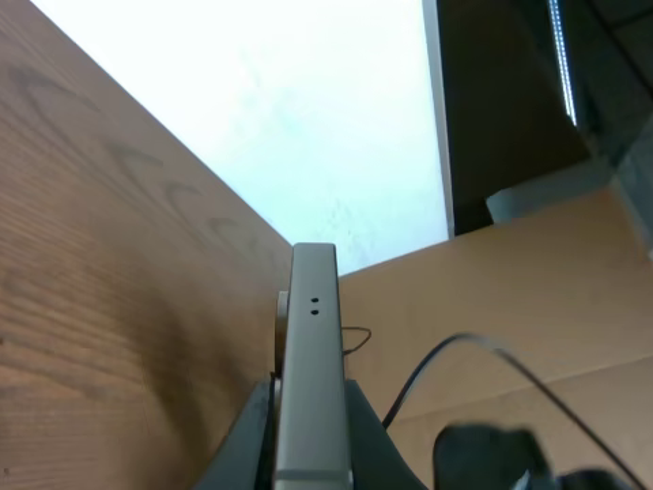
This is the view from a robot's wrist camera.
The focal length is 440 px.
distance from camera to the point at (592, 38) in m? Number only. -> 2.801
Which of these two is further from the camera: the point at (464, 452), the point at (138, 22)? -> point at (138, 22)
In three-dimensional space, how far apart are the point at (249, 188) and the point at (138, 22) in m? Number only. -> 0.358
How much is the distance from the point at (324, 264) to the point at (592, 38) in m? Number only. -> 3.428
